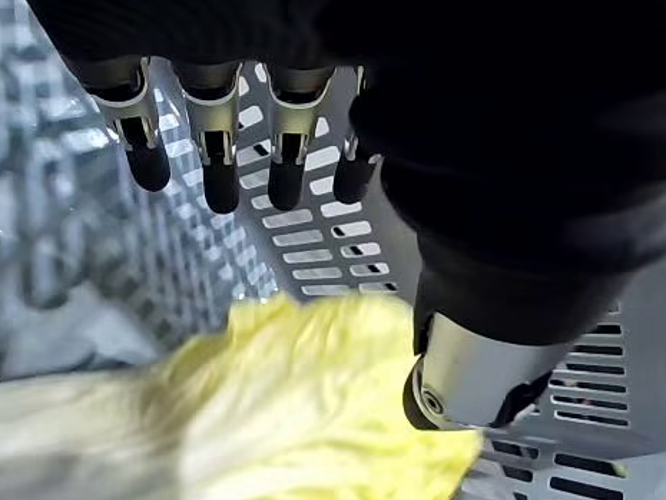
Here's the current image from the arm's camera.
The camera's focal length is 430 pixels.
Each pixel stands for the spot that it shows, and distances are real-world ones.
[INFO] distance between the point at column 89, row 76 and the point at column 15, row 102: 16.0 cm
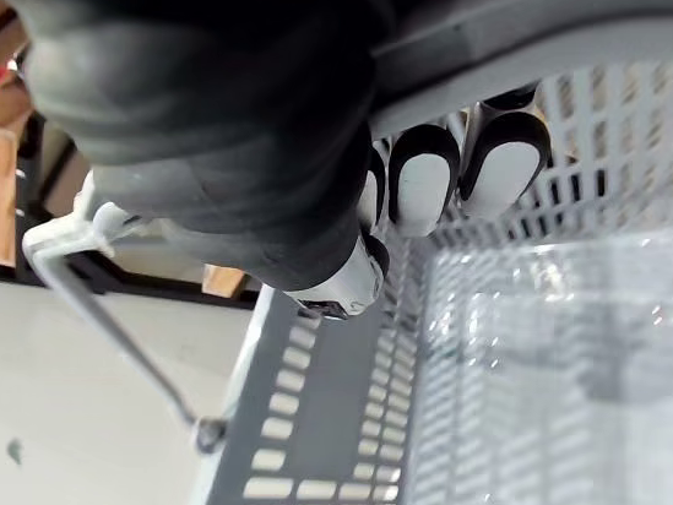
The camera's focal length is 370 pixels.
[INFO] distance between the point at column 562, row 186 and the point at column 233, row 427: 25.5 cm
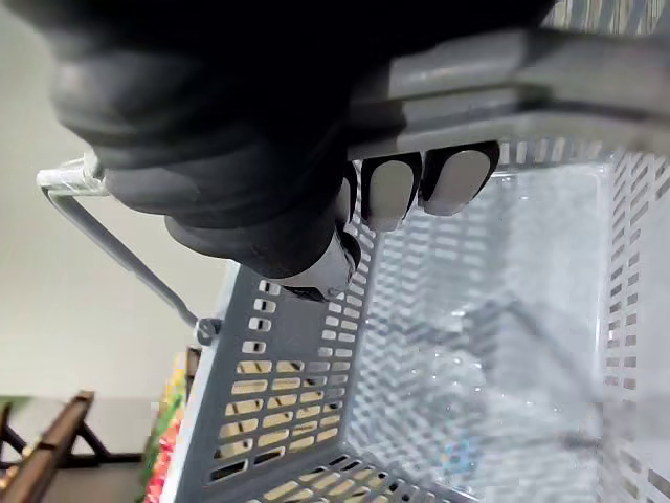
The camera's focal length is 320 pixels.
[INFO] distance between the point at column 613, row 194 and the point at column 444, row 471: 26.9 cm
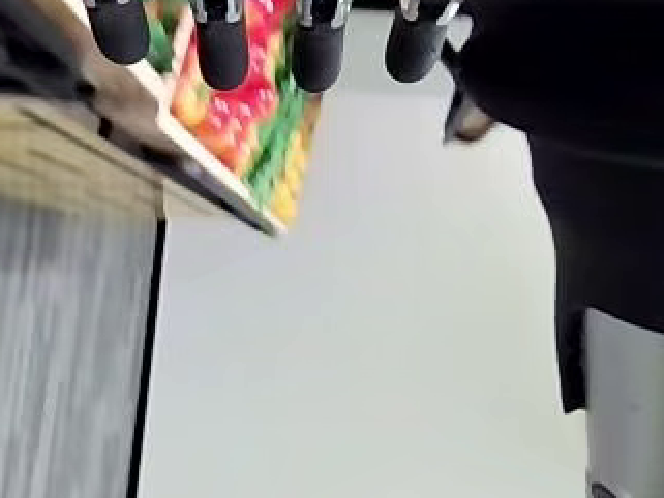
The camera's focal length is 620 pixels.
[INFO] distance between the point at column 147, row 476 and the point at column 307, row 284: 90.5 cm
